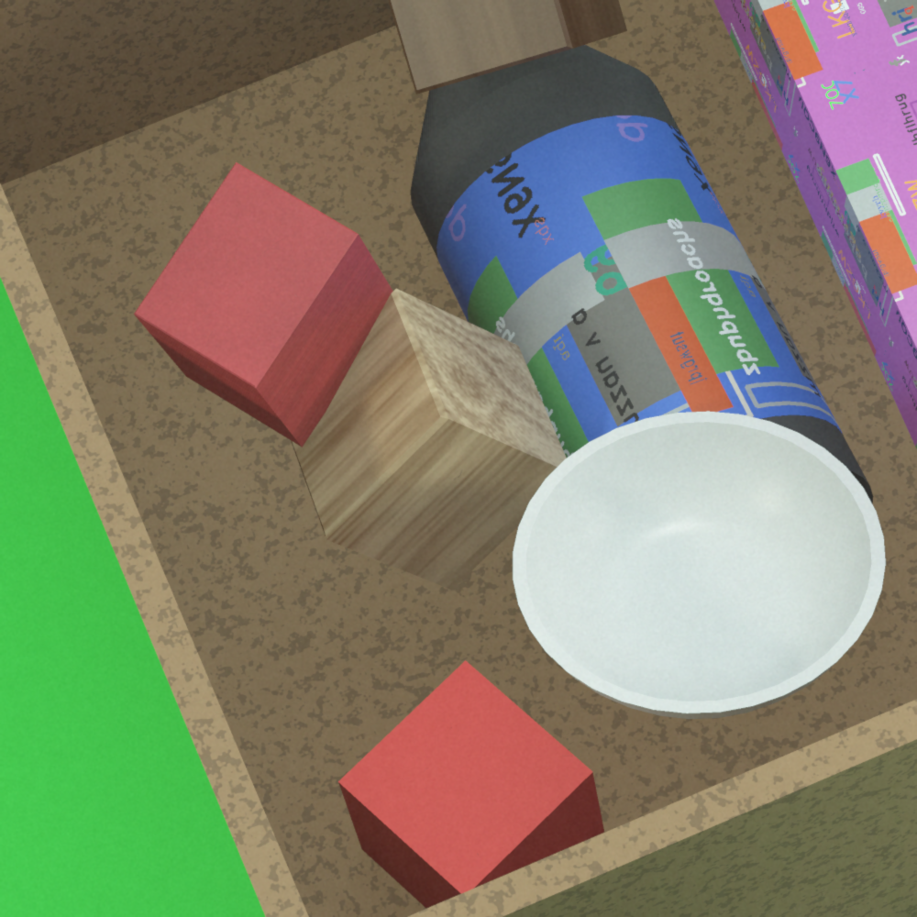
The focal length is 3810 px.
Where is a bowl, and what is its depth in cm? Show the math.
Pixel: (699, 564)
Edges: (513, 565), (884, 565)
Size in the image = 884 - 513 = 371 px
Actual size ~ 8.1 cm
Depth = focal length * actual size / size in the image = 3810 * 8.1 / 371 = 83.2 cm
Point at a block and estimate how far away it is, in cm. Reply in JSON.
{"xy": [468, 792], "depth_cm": 86.6}
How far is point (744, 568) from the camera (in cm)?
85.6
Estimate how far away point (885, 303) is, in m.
0.834
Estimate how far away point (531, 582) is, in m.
0.836
